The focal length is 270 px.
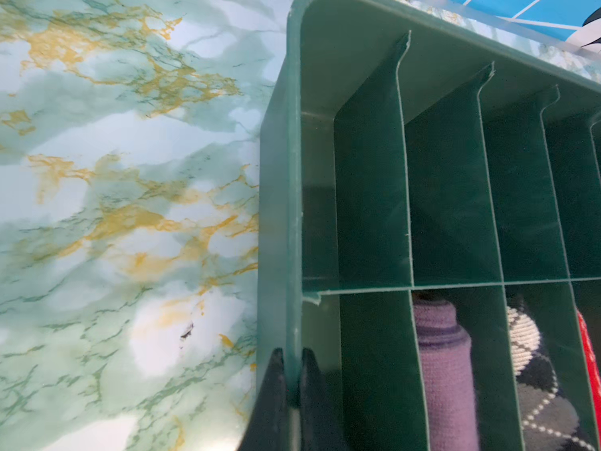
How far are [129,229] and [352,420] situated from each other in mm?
160

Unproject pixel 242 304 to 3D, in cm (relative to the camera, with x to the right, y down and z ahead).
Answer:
(-3.4, 4.3, 16.0)

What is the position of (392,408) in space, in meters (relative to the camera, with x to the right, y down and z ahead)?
(0.043, 0.080, 0.133)

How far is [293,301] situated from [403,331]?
6.8 centimetres

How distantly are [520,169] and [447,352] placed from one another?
12.8cm

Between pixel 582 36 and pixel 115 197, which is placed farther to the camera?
pixel 582 36

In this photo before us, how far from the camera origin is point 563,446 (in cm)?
14.3

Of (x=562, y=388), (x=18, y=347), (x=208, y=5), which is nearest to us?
(x=18, y=347)

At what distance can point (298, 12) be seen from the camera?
0.315ft

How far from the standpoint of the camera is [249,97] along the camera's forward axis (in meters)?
0.175

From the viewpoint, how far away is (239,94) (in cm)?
17.2

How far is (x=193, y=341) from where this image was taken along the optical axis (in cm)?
14.8

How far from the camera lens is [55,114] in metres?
0.132

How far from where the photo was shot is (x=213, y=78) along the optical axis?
16.6cm

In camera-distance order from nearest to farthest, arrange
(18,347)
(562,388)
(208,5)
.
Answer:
(18,347) < (562,388) < (208,5)

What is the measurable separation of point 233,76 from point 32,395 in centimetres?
18.8

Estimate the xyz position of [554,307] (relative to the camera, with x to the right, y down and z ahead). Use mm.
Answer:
(143, 43, 160)

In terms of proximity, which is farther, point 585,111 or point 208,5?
point 585,111

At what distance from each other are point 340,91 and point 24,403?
21.6cm

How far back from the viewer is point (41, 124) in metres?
0.130

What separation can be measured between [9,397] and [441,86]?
26.3 centimetres

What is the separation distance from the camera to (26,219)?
0.409 feet
